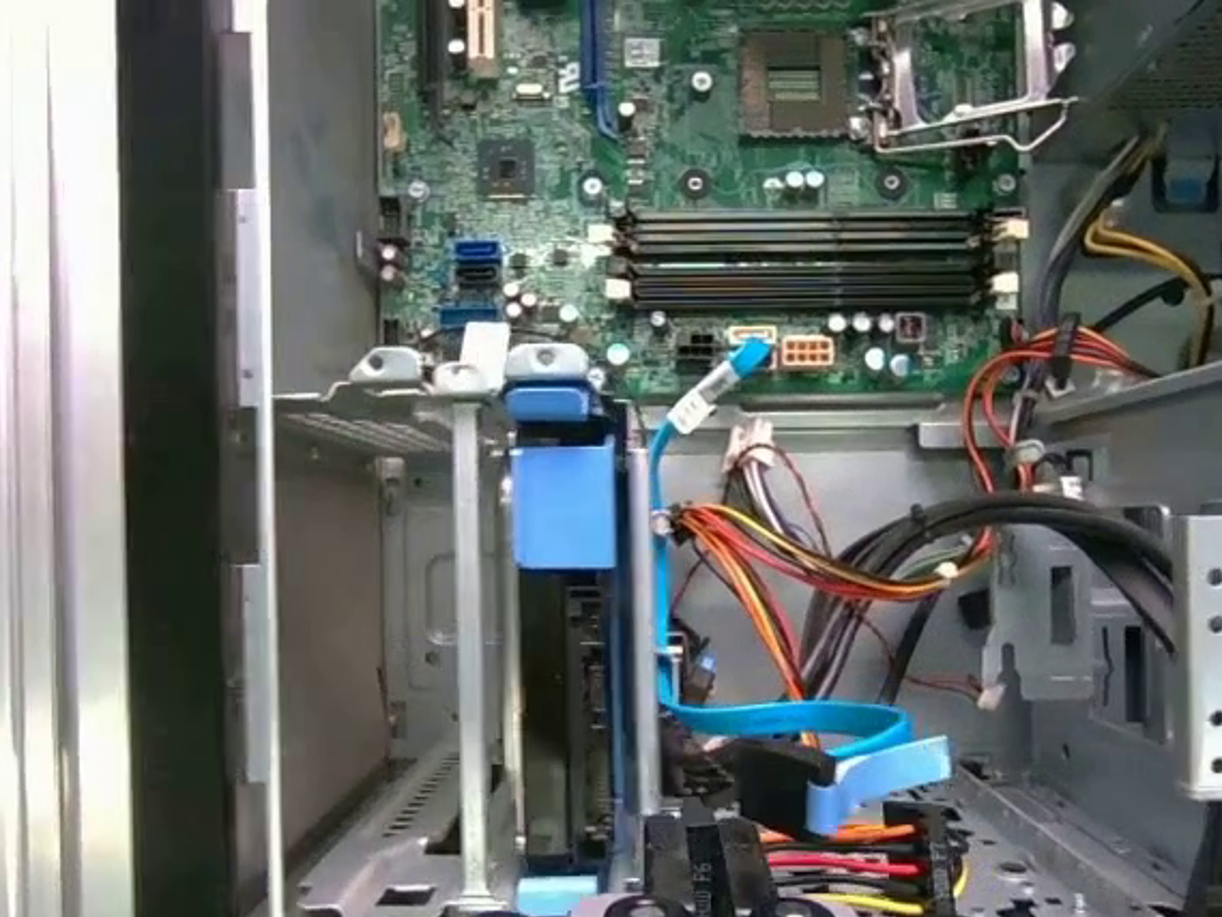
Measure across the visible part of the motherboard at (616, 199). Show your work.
Actual span ≈ 24.1 cm
Edges: (381, 199), (1016, 199)
Span in the image = 1016 - 381 = 635 px
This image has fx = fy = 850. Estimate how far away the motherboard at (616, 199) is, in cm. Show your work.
Depth = focal length · actual span / span in the image = 850 · 24.1 / 635 = 32.3 cm
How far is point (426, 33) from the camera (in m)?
0.32
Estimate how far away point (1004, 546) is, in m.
0.28
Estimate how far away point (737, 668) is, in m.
0.34
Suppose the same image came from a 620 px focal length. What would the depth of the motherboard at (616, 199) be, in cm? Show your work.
Depth = focal length · actual span / span in the image = 620 · 24.1 / 635 = 23.5 cm
